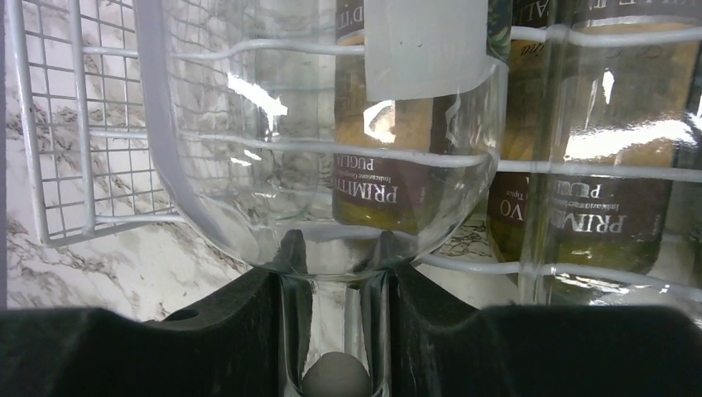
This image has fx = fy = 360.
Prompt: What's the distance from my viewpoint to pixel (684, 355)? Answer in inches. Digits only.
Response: 1.2

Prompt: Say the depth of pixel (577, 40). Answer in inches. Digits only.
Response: 5.4

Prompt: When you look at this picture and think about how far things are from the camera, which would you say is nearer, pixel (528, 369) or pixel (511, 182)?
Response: pixel (528, 369)

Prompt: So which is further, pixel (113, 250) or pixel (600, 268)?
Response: pixel (113, 250)

